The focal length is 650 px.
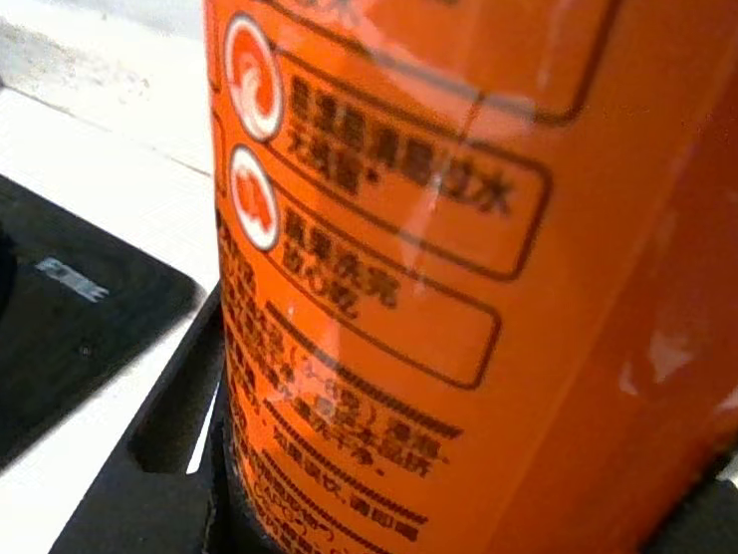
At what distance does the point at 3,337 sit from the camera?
181mm

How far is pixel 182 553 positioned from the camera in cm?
6.7

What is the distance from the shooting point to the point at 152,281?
202 mm

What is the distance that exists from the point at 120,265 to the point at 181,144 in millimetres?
69

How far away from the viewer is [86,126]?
281mm

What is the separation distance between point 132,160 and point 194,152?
27mm

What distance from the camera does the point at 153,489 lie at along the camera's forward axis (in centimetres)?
7.5

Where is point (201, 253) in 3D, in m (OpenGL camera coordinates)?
(-0.056, 0.008, -0.216)

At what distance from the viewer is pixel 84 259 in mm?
210

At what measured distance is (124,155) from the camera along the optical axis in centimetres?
26.2

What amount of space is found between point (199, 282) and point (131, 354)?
0.036 metres

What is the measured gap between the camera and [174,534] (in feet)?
0.228

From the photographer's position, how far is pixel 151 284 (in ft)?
0.660

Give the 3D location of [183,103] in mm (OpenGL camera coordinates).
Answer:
(-72, 67, -252)

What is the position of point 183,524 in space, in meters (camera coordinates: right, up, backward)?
(-0.021, -0.028, -0.071)
